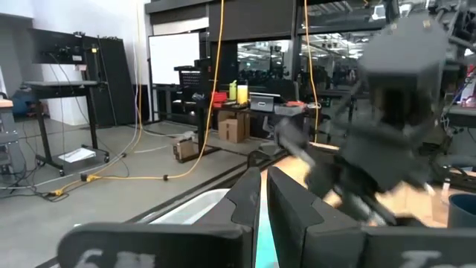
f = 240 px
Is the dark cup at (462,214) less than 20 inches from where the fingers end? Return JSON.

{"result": true}

